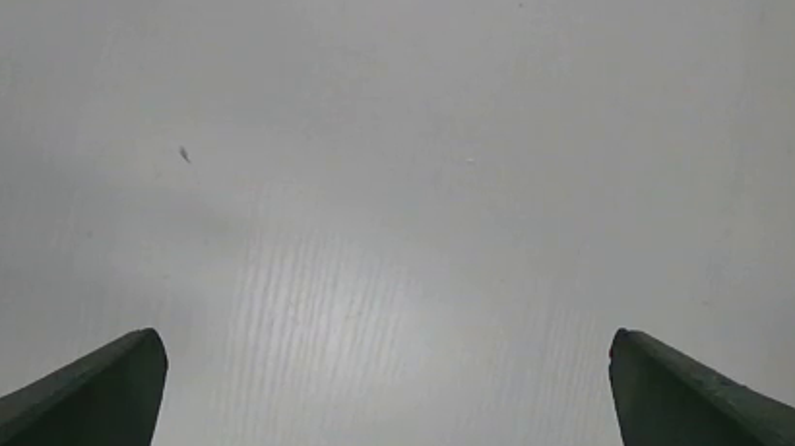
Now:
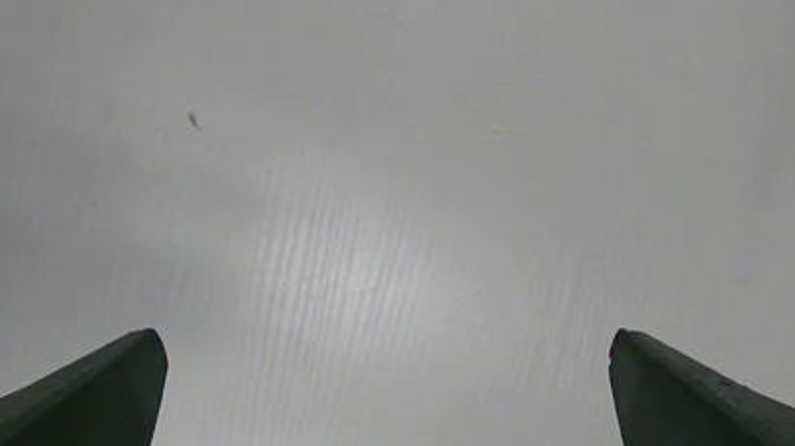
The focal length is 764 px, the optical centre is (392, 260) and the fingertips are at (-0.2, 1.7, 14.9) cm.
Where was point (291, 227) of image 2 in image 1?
[278, 255]
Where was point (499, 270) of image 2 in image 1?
[476, 297]
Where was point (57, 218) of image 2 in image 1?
[50, 247]
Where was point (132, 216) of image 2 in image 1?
[122, 246]
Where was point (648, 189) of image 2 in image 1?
[616, 219]
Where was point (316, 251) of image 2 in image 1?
[302, 278]
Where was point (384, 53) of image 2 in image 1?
[361, 90]
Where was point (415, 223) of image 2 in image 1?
[395, 252]
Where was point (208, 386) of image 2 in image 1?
[199, 407]
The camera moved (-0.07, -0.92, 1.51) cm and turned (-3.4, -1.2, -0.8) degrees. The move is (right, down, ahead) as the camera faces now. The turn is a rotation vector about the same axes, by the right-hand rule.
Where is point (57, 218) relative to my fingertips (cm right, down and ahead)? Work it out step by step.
Match in image 1: (50, 247)
Lens distortion: small
Corrected for the turn = (50, 247) rotated by (3.4, 1.2, 0.8) degrees = (69, 197)
Shift in y = 197 - 218 = -21 px
Pixels from centre = 197 - 260 = -63 px
Depth = (focal length · move down - pixels from centre · move ahead) / shift = (764 · (-0.92) - (-63) · 1.51) / (-21) = (-702.88 - (-95.13)) / (-21) = -607.75 / (-21) = 28.9 cm
Right of the camera = (x - centre x) · depth / focal length = (57 - 392) · 28.9 / 764 = -12.7 cm
Down from the camera = (y - centre y) · depth / focal length = (218 - 260) · 28.9 / 764 = -1.6 cm
From the fingertips = (right, down, depth) - fingertips = (-12.7, -1.6, 28.9) - (-0.2, 1.7, 14.9) = (-12.5, -3.3, 14.0) cm
Between the fingers? no
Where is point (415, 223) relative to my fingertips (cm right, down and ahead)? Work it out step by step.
Match in image 1: (395, 252)
Lens distortion: small, but the point shifts too little to triangulate reliably
Estimated depth ≈ 33.7 cm
Right of the camera = (x - centre x) · depth / focal length = (415 - 392) · 33.7 / 764 = 1.0 cm
Down from the camera = (y - centre y) · depth / focal length = (223 - 260) · 33.7 / 764 = -1.6 cm
From the fingertips = (right, down, depth) - fingertips = (1.0, -1.6, 33.7) - (-0.2, 1.7, 14.9) = (1.2, -3.3, 18.8) cm
Between the fingers? no
